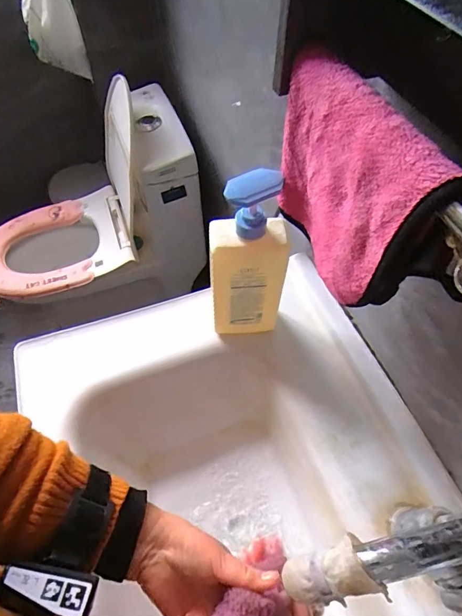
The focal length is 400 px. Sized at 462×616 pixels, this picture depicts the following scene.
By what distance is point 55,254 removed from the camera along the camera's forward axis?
138.3cm

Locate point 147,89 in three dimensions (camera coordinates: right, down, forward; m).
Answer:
(-0.238, -0.619, 1.116)

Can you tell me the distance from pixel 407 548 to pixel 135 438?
1.411 ft

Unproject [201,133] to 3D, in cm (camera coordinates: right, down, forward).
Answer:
(-9.0, -54.1, 123.1)

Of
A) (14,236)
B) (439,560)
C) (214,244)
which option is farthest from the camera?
(14,236)

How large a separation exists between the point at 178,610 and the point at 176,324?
393 mm

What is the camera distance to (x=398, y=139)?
25.8 cm

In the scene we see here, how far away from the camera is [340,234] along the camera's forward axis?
0.331m

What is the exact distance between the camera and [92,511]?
33.3 centimetres

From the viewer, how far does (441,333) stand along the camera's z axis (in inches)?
16.76

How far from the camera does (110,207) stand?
52.09 inches

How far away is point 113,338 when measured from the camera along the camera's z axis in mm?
642

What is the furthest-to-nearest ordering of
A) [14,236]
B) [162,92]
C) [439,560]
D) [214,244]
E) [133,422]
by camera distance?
[14,236] → [162,92] → [133,422] → [214,244] → [439,560]

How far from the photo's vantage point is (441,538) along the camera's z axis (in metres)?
0.257

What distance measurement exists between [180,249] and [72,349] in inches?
25.22

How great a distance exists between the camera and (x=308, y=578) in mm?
268

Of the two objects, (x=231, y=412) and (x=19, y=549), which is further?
(x=231, y=412)

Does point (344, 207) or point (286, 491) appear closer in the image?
point (344, 207)

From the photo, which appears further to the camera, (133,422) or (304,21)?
(133,422)

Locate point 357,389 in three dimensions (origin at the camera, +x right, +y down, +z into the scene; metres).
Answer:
(0.178, 0.115, 0.572)

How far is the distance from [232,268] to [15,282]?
1000mm

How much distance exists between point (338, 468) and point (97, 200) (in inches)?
45.76

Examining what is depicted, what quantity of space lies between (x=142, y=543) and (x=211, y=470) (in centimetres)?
27.2
